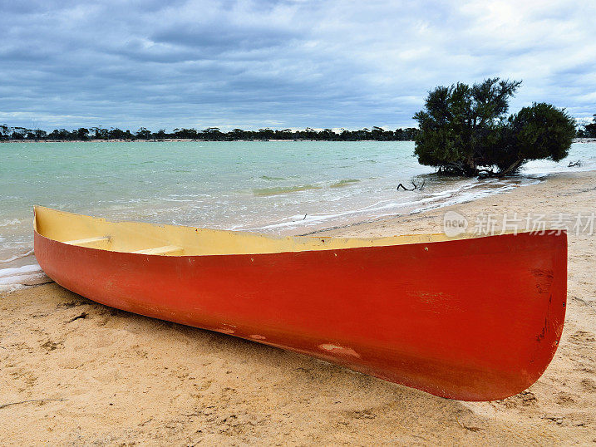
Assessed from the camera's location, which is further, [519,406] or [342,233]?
[342,233]

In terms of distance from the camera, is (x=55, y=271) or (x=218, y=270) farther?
(x=55, y=271)

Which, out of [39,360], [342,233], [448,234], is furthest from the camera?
[342,233]

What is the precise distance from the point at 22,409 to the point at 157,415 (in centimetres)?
89

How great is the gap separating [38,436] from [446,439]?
2247mm

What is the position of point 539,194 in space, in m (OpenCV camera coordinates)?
(6.58, -0.80, 10.42)

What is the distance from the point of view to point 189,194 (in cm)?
1383

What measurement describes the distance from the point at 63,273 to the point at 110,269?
1.18m

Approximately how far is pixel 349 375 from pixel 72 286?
340 cm

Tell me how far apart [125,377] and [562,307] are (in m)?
2.77

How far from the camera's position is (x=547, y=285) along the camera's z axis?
1791mm

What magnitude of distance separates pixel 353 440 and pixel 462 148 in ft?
51.5

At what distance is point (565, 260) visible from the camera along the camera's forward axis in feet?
5.72

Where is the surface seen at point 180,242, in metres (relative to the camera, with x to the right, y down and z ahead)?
(-1.47, 0.23, 4.75)

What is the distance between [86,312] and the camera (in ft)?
13.1

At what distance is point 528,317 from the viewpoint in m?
1.87

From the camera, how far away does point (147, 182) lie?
17462 millimetres

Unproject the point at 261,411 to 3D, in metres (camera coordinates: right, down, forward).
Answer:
(-0.22, 1.14, 2.31)

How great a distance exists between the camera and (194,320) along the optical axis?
3114 mm

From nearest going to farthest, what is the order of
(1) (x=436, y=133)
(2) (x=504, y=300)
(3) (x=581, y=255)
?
(2) (x=504, y=300) → (3) (x=581, y=255) → (1) (x=436, y=133)

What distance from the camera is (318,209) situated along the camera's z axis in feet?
34.0

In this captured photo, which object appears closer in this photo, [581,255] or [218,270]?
[218,270]

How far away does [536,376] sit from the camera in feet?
6.55
